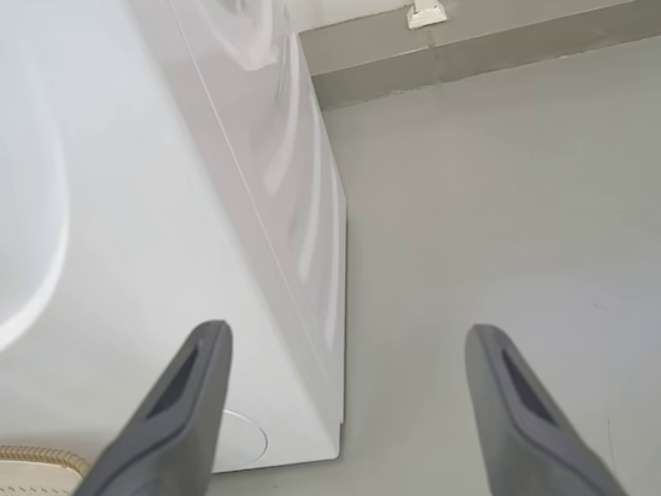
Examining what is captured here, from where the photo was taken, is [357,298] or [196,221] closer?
[196,221]

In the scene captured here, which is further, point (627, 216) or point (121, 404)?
point (627, 216)

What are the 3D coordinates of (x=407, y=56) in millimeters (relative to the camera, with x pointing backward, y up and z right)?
(-986, 317, 126)

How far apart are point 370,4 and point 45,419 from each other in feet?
2.94

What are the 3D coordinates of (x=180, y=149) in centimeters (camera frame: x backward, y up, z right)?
(-31.7, 5.2, -8.0)

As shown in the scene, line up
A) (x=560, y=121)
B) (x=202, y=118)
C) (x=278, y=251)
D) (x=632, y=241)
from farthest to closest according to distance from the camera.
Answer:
(x=560, y=121), (x=632, y=241), (x=278, y=251), (x=202, y=118)

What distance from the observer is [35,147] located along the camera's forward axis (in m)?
0.33

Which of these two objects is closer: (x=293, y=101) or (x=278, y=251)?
(x=278, y=251)

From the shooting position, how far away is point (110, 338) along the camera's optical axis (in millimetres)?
415

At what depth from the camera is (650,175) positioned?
70.5 centimetres

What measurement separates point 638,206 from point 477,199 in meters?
0.18

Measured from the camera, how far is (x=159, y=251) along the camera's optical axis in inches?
14.27

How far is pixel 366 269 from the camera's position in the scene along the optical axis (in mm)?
712

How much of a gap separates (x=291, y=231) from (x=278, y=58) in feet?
0.54

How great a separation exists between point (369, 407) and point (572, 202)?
0.35m

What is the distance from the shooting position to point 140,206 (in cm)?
34.1

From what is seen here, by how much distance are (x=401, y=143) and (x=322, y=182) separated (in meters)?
0.31

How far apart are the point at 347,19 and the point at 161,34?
879mm

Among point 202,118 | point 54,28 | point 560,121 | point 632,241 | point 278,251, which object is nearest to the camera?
point 54,28

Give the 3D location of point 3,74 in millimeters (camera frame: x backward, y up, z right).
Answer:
(-309, 91, -172)

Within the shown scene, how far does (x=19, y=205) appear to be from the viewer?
1.189 feet

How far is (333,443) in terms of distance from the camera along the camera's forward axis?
49.9cm

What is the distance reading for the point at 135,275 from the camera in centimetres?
37.5
